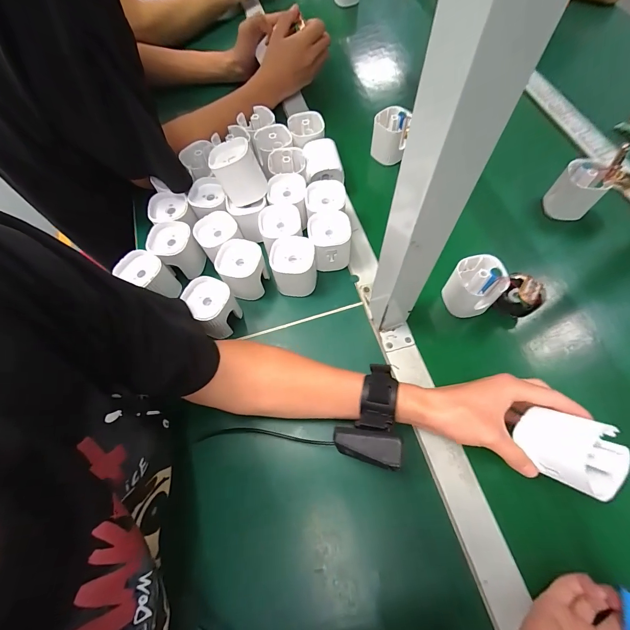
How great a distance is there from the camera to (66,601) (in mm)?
188

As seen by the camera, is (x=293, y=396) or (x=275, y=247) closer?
(x=293, y=396)

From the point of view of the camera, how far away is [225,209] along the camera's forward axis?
17.68 inches

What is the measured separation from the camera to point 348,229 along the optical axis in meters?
0.43

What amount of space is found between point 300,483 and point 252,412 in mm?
103

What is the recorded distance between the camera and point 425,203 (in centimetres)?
22.4

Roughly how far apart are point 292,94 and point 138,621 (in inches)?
30.27

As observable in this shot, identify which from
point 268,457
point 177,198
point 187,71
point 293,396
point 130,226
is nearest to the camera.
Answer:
point 293,396

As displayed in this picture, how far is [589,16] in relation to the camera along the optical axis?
72.3 centimetres

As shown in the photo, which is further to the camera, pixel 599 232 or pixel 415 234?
pixel 599 232

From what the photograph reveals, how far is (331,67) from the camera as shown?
0.63 meters

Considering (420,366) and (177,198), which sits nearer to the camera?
(420,366)

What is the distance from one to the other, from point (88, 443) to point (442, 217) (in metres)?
0.29

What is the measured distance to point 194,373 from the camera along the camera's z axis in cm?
30.4

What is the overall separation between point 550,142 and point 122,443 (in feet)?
2.49

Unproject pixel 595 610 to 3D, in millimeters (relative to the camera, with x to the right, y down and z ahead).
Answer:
(238, 251, 279)

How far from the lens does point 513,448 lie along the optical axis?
0.30 metres

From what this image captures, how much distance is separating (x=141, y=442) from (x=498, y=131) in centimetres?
33.4

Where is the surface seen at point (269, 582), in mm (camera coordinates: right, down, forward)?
(-45, 266, 326)

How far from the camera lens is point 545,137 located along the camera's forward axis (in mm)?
573

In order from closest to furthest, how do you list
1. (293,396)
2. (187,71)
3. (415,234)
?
(415,234)
(293,396)
(187,71)

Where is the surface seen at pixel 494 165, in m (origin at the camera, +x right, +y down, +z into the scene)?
(0.353, -0.295, 0.648)

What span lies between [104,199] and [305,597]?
1.850 feet
